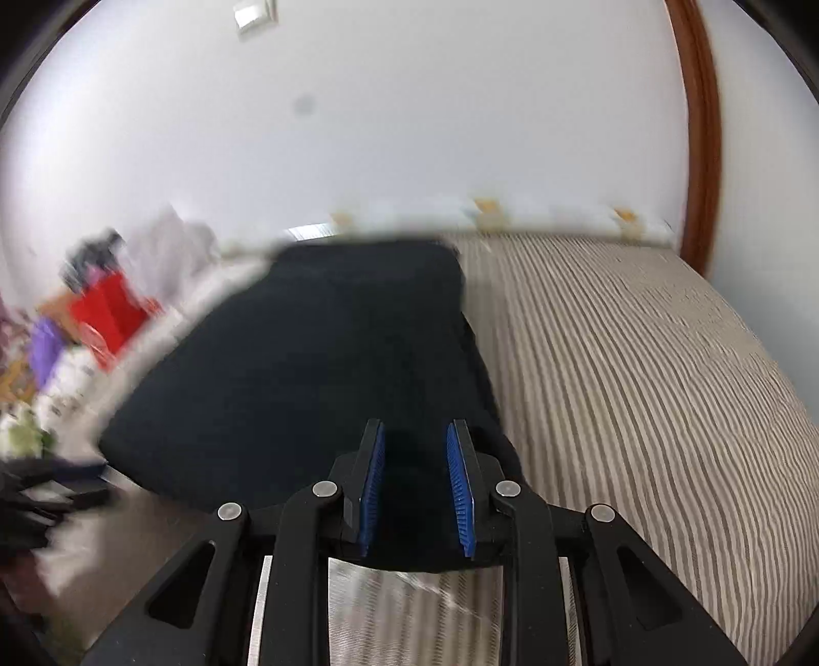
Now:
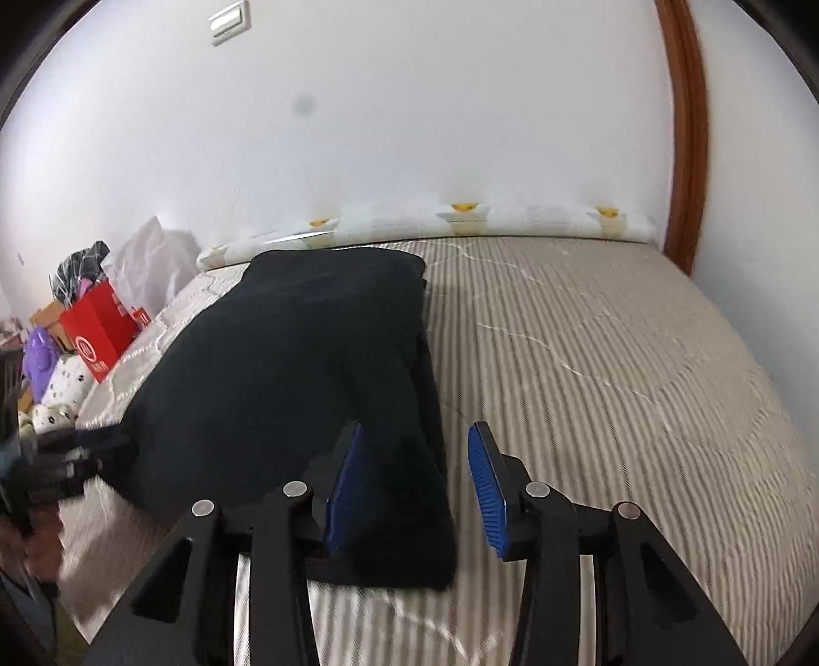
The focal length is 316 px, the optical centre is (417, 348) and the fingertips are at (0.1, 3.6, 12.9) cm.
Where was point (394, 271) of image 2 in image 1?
[426, 266]
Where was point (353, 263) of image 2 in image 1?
[382, 257]
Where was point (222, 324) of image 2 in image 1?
[242, 314]
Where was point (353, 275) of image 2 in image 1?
[383, 269]
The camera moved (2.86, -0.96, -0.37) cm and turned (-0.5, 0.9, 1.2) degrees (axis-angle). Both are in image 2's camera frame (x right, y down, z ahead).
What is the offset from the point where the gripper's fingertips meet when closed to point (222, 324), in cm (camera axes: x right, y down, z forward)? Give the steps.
In image 1: (242, 314)
Lens distortion: too large to triangulate
Estimated depth ≈ 24.2 cm
Right of the camera ≈ -17.4 cm
Down from the camera ≈ -2.2 cm
Offset = (right, down, depth) - fingertips = (-17.4, -2.2, 24.2) - (0.1, 3.6, 12.9) = (-17.5, -5.8, 11.3) cm
Between the fingers? no
